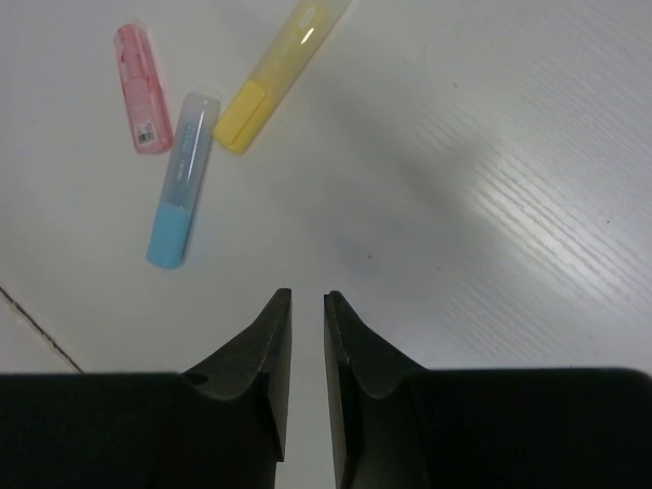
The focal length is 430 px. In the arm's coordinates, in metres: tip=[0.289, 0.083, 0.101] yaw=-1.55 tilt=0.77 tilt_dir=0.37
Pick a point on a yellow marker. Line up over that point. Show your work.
Yellow marker: pixel (281, 64)
Where the gripper would land: (368, 249)
Offset right in the picture ≈ -0.051 m
Offset up in the picture ≈ 0.108 m
Picture right, in the arm's axes = (cos(yaw), sin(yaw)) = (cos(-1.55), sin(-1.55)) = (0.021, -1.000)
Picture up, in the arm's axes = (-sin(yaw), cos(yaw)) = (1.000, 0.021)
Move = offset right × picture right + offset up × picture up = -0.051 × (0.021, -1.000) + 0.108 × (1.000, 0.021) = (0.107, 0.053) m
Target = tip + move = (0.289, 0.083) + (0.107, 0.053) = (0.396, 0.136) m
Length of the move = √(0.107² + 0.053²) = 0.119 m
Lined up already (within 0.02 m)? 0.119 ≥ 0.02, so no
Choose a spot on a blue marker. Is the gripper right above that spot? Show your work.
Blue marker: pixel (179, 180)
Where the gripper would land: (368, 249)
Offset right in the picture ≈ -0.122 m
Offset up in the picture ≈ 0.042 m
Picture right, in the arm's axes = (cos(yaw), sin(yaw)) = (cos(-1.55), sin(-1.55)) = (0.021, -1.000)
Picture up, in the arm's axes = (-sin(yaw), cos(yaw)) = (1.000, 0.021)
Move = offset right × picture right + offset up × picture up = -0.122 × (0.021, -1.000) + 0.042 × (1.000, 0.021) = (0.039, 0.123) m
Target = tip + move = (0.289, 0.083) + (0.039, 0.123) = (0.328, 0.206) m
Length of the move = √(0.039² + 0.123²) = 0.129 m
Lined up (within 0.02 m)? 0.129 ≥ 0.02, so no
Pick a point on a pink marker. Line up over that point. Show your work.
Pink marker: pixel (140, 103)
Where the gripper would land: (368, 249)
Offset right in the picture ≈ -0.150 m
Offset up in the picture ≈ 0.092 m
Picture right, in the arm's axes = (cos(yaw), sin(yaw)) = (cos(-1.55), sin(-1.55)) = (0.021, -1.000)
Picture up, in the arm's axes = (-sin(yaw), cos(yaw)) = (1.000, 0.021)
Move = offset right × picture right + offset up × picture up = -0.150 × (0.021, -1.000) + 0.092 × (1.000, 0.021) = (0.089, 0.152) m
Target = tip + move = (0.289, 0.083) + (0.089, 0.152) = (0.378, 0.235) m
Length of the move = √(0.089² + 0.152²) = 0.176 m
Lined up already (within 0.02 m)? 0.176 ≥ 0.02, so no
